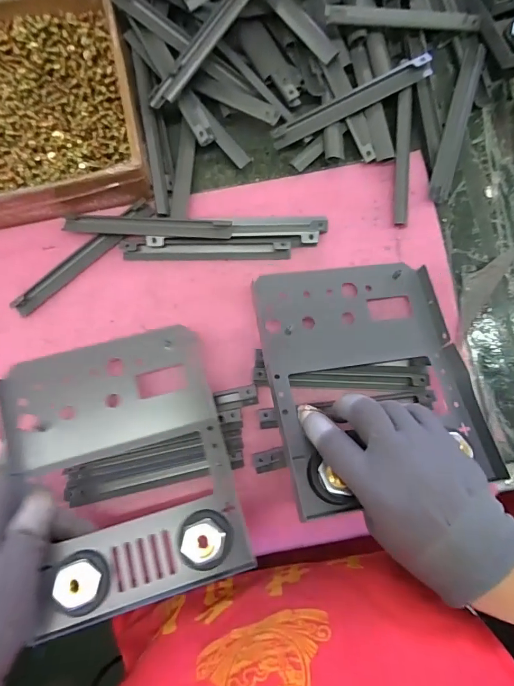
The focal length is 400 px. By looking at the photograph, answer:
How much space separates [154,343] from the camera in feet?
1.07

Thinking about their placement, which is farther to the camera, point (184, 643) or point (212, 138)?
point (212, 138)

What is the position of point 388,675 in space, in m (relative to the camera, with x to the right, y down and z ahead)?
(0.069, 0.174, 0.212)

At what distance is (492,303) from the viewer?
0.36 m

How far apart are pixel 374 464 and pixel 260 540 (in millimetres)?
143

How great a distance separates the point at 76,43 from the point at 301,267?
283mm

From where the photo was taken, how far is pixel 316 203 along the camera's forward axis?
0.37 metres

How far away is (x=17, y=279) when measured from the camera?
0.36 m

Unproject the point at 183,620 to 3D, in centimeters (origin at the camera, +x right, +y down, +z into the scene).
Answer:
(-4.9, 18.7, 27.3)

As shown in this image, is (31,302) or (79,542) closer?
(79,542)

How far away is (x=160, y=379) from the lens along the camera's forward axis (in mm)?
327

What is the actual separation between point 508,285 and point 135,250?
1.098ft

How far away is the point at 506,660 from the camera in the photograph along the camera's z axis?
0.22 metres

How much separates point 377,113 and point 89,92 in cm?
26.2

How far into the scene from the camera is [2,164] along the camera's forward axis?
13.31 inches

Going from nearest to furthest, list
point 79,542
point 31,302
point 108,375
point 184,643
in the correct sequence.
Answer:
point 184,643, point 79,542, point 108,375, point 31,302

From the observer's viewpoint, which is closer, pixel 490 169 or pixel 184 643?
pixel 184 643

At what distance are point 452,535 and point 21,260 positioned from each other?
0.39 meters

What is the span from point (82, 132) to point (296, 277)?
230 millimetres

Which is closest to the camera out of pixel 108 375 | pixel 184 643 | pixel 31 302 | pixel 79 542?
pixel 184 643

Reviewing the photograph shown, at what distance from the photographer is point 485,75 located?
0.38 meters

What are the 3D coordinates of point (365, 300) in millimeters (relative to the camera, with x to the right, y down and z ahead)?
(92, -36, 343)

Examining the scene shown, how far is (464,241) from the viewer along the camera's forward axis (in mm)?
370
